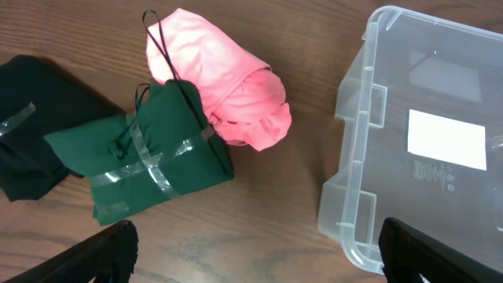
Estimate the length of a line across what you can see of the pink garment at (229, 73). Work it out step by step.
Physical span ≈ 9.2 cm
Edges: (200, 93), (255, 56)
Apparent span = √((255 − 200)² + (93 − 56)²) = 66 px
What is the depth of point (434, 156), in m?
0.373
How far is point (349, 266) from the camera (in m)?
0.333
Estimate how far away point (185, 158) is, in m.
0.304
